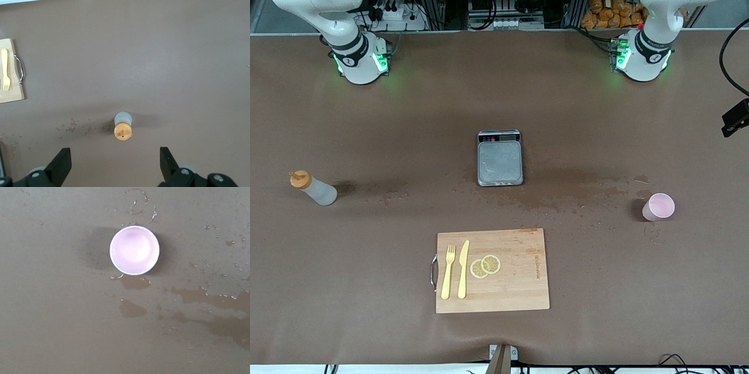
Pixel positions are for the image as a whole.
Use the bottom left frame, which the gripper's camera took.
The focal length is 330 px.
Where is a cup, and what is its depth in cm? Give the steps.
Location: (134, 250)
Endpoints: (109, 250), (159, 250)
Span in pixels = 159 - 109 = 50 px
Actual span ≈ 8.3 cm
Depth = focal length · actual span / span in pixels = 330 · 8.3 / 50 = 54.8 cm
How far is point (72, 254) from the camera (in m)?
0.598
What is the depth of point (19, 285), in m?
0.612
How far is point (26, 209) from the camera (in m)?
0.588
